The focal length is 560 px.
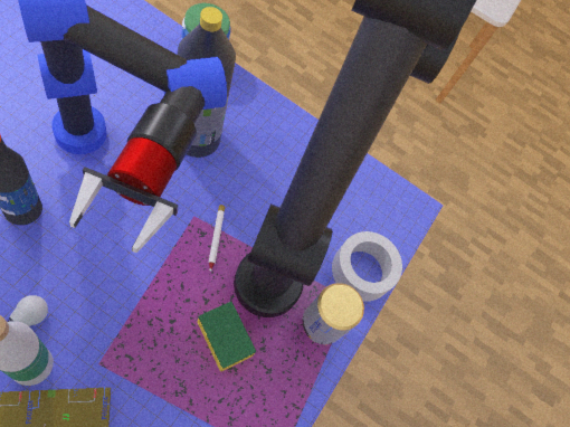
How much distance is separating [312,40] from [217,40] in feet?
5.078

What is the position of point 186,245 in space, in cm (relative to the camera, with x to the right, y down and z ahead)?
(-16.9, 5.5, 95.5)

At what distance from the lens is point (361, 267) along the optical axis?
1.008 metres

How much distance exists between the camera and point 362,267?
1009mm

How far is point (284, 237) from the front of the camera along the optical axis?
740mm

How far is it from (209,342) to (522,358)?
1377mm

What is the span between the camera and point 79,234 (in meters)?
0.927

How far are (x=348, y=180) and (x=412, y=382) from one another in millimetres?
1266

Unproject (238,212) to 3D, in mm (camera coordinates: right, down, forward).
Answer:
(-83, -1, 1004)

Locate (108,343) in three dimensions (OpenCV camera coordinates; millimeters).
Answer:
(-272, 202, 863)

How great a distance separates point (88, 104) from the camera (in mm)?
916

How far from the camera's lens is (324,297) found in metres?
0.848

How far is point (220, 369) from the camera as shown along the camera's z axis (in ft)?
2.838

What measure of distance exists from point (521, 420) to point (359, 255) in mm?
1130

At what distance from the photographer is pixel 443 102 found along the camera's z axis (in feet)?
7.462

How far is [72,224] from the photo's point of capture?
0.621 metres
